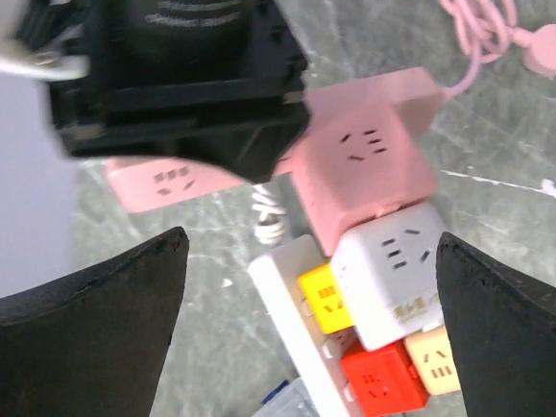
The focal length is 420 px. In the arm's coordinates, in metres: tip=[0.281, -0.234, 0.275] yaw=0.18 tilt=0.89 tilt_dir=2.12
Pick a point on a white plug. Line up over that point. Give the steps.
White plug: at (382, 262)
Spot straight below the gripper: (373, 214)
Error right in the picture ≈ 0.008 m
Error up in the picture ≈ -0.022 m
Picture right, in the arm's axes = (cos(yaw), sin(yaw)) = (cos(0.18), sin(0.18)) = (0.984, 0.179)
Picture up, in the arm's axes = (-sin(yaw), cos(yaw)) = (-0.179, 0.984)
Move = error right · picture right + error up · picture up = 0.008 · (0.984, 0.179) + (-0.022) · (-0.179, 0.984) = (0.012, -0.020) m
Goal = tip + move = (0.281, -0.234) + (0.012, -0.020) = (0.293, -0.254) m
Length of the move = √(0.012² + (-0.020)²) = 0.023 m
Lined up before the move (within 0.02 m)? 0.023 ≥ 0.02, so no
